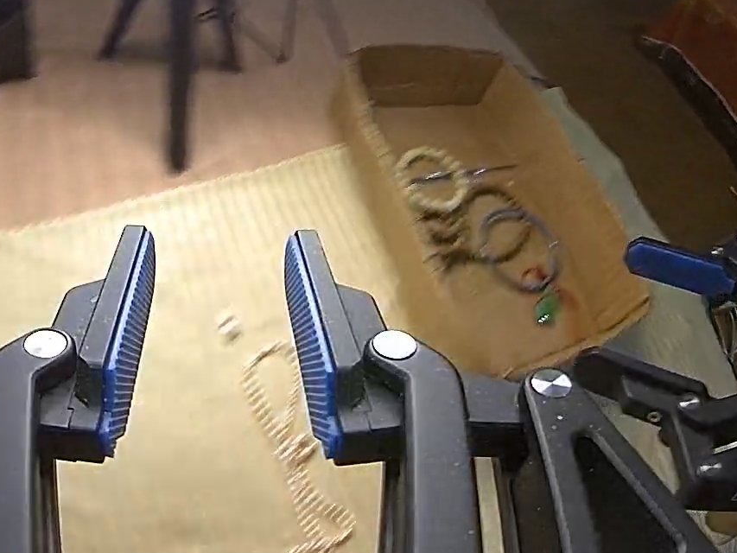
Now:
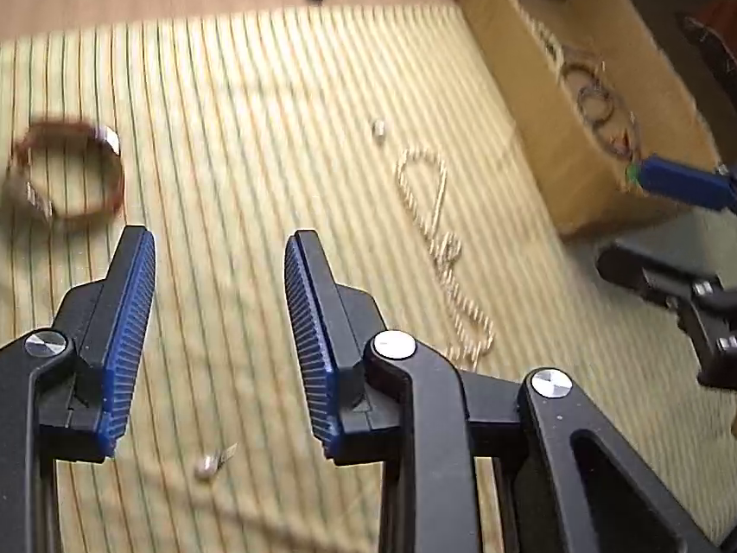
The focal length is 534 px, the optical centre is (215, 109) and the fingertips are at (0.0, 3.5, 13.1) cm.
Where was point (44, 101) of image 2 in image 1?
out of view
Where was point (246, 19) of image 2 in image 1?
[94, 213]
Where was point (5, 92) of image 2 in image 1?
out of view
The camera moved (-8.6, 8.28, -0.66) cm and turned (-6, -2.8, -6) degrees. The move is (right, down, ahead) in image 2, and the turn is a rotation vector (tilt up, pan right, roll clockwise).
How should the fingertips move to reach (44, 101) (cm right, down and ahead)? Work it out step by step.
Same point in image 1: out of view, so can't triangulate
Depth by eye ≈ 28.1 cm
Right of the camera ≈ -9.4 cm
Down from the camera ≈ -0.4 cm
Offset = (right, down, depth) - fingertips = (-9.4, -0.4, 28.1) - (0.0, 3.5, 13.1) = (-9.4, -3.9, 15.0) cm
Between the fingers? no
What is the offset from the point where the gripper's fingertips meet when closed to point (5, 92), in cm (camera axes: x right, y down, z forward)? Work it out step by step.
Same point in image 1: out of view, so can't triangulate
Depth by eye ≈ 27.9 cm
Right of the camera ≈ -11.6 cm
Down from the camera ≈ -0.9 cm
Offset = (right, down, depth) - fingertips = (-11.6, -0.9, 27.9) - (0.0, 3.5, 13.1) = (-11.6, -4.4, 14.8) cm
Between the fingers? no
